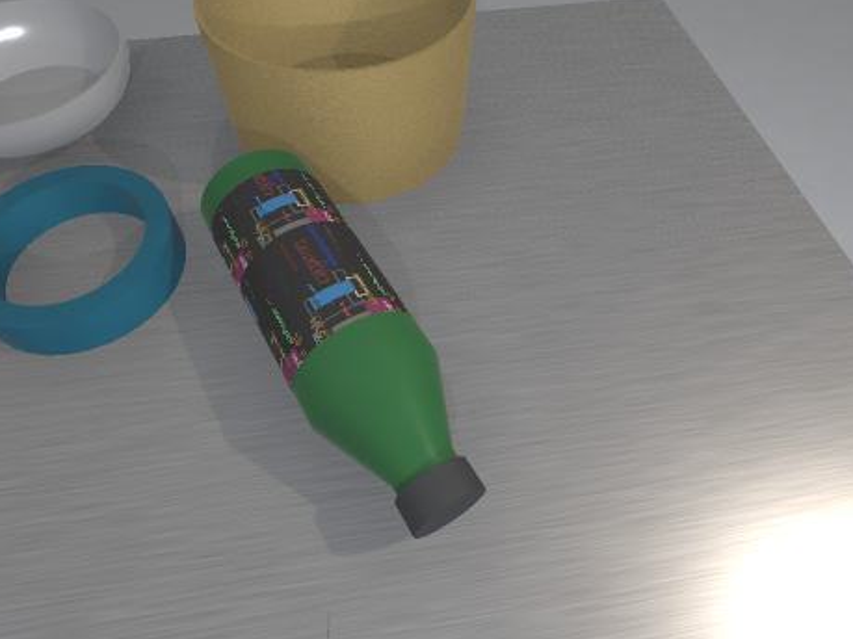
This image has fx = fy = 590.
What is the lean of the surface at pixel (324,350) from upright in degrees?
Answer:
63
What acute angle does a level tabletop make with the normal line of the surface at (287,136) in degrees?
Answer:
1
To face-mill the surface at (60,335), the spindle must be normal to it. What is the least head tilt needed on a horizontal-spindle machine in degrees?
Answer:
1
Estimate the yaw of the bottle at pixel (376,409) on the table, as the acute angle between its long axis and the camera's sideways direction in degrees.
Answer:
59
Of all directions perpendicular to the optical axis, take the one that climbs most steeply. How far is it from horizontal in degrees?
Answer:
31
